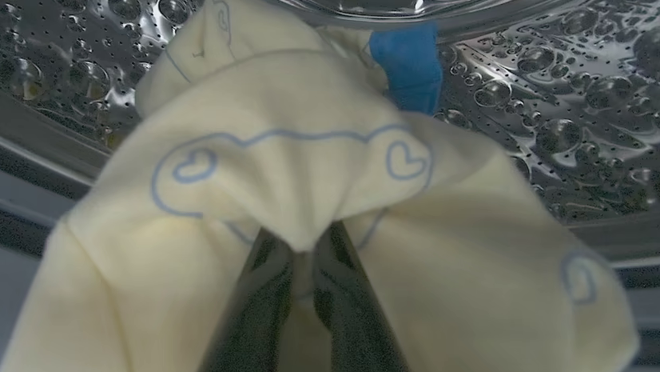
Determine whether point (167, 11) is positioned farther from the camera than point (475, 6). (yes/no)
No
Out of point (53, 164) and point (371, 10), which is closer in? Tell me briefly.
Point (53, 164) is closer.
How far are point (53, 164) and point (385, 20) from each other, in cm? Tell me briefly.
About 30.8 centimetres, straight-line.
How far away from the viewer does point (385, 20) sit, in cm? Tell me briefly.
Depth: 36.0 centimetres.
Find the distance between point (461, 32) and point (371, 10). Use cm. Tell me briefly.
Looks like 8.4 centimetres.
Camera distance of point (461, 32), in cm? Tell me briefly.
Looks like 34.7 centimetres.
